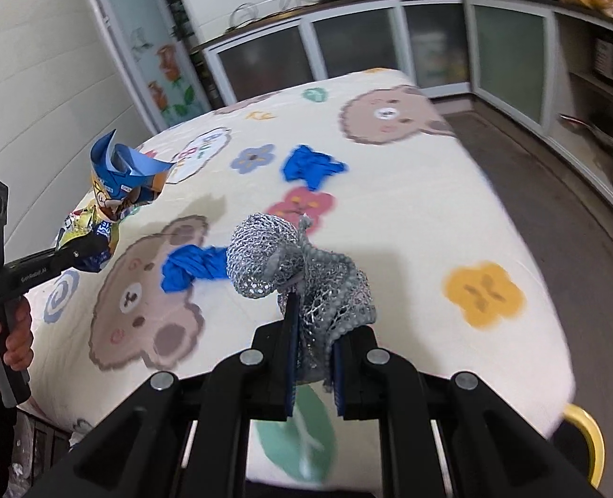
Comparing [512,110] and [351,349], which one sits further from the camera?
[512,110]

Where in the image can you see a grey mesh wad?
(295, 269)

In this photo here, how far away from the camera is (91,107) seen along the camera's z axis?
1.291 m

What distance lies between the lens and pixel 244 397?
0.071 meters

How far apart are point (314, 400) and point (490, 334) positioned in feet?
0.461

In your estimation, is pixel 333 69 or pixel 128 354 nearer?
pixel 128 354

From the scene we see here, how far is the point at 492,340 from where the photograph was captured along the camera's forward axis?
181 mm

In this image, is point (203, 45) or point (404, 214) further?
point (203, 45)

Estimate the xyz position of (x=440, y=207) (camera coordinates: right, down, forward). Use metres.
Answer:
(0.141, -0.042, 0.282)

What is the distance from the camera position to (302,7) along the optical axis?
104.9cm

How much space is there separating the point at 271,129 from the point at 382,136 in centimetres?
22.7

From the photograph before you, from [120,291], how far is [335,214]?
0.296 metres

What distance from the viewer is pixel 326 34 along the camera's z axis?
110.3 cm

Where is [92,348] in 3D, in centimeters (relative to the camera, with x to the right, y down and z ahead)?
(-26.3, 12.9, 27.4)

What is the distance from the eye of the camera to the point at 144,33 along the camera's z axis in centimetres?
157.2

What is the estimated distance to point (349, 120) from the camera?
0.462 metres

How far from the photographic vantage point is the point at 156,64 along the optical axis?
70.23 inches

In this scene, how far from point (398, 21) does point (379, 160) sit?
123.4cm
